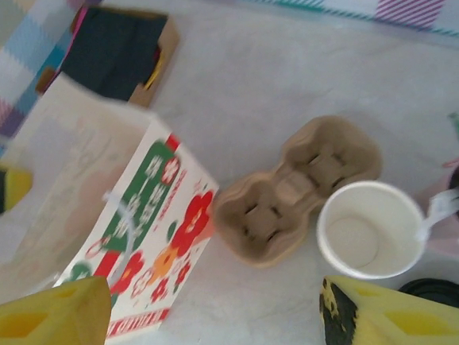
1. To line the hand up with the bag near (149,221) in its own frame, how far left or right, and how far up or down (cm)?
5.7 centimetres left; 9.3 centimetres down.
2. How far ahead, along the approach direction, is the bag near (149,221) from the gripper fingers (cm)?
17.0 centimetres.
